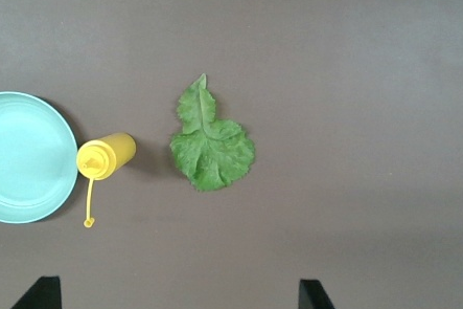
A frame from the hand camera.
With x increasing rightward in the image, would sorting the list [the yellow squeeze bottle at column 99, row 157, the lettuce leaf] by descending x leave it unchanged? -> No
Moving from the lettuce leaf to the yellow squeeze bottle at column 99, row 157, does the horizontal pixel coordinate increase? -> No
